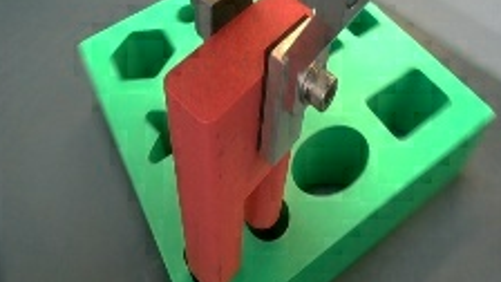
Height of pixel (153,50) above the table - 1.2 in.
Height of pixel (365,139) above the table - 1.9 in.
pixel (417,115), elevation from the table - 0.9 in.
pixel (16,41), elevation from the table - 0.0 in.
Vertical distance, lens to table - 9.2 in.
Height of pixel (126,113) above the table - 1.9 in.
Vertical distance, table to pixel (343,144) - 1.4 in.
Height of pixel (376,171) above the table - 2.0 in.
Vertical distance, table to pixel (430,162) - 1.9 in.
